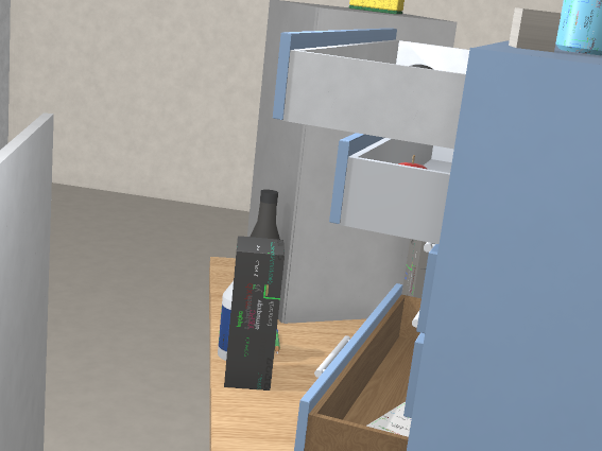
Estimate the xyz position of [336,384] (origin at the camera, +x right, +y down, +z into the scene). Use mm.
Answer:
(45, 205, 1134)

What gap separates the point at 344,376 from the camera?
1161mm

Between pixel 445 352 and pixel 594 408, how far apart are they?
164 millimetres

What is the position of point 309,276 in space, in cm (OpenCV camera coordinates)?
(1.5, 8.9, 153.9)

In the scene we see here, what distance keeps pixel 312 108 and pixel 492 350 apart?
1.068ft

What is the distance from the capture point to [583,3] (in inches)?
41.23

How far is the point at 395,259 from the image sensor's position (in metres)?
1.60

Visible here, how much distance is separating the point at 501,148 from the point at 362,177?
0.511 ft

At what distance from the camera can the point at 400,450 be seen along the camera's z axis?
1.02m

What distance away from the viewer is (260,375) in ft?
4.20

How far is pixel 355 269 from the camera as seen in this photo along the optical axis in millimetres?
1571

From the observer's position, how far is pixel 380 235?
5.155ft

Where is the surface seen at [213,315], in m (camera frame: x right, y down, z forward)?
(-0.153, 0.158, 1.548)

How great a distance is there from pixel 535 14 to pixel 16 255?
3.079 ft

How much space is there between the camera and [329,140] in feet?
4.85

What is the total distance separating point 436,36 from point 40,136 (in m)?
0.74

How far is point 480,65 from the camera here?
880 millimetres
